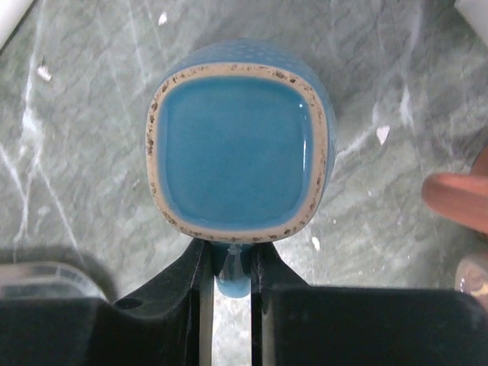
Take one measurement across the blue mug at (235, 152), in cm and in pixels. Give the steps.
Physical size ~ 5.5 cm
Edges: (158, 86), (311, 218)
Apparent size = sqrt((311 - 158)**2 + (218 - 86)**2) = 202 px
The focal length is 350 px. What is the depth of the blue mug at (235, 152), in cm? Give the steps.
Depth = focal length * physical size / apparent size = 350 * 5.5 / 202 = 9.5 cm
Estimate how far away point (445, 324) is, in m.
0.032
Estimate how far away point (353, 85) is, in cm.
18.8
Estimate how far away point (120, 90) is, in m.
0.200
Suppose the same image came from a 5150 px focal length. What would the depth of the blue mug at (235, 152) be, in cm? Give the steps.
Depth = focal length * physical size / apparent size = 5150 * 5.5 / 202 = 140.2 cm
